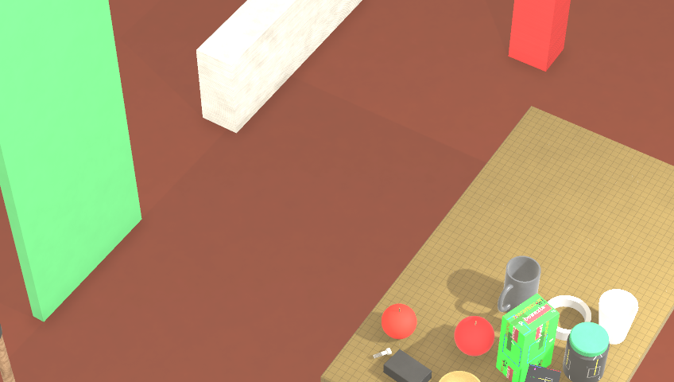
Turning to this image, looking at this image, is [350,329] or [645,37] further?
[645,37]

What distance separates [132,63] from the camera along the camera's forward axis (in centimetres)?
489.3

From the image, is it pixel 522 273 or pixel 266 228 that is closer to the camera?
pixel 522 273

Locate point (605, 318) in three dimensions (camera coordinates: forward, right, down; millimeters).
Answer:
(2956, 525, 250)

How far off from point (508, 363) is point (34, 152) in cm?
146.7

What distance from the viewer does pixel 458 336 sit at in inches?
116.64

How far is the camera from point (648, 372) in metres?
4.071

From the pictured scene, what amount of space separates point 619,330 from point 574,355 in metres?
0.135

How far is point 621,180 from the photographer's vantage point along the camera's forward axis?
331.0cm

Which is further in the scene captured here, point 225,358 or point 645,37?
point 645,37

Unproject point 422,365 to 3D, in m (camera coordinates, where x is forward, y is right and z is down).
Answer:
(2.948, 0.167, 0.341)

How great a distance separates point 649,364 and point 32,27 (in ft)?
6.090

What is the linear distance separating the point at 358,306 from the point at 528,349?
4.553 ft

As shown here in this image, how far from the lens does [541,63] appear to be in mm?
4838

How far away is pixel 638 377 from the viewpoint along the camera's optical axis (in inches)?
159.80

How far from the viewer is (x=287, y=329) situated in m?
4.171

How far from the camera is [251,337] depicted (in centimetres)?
415.5
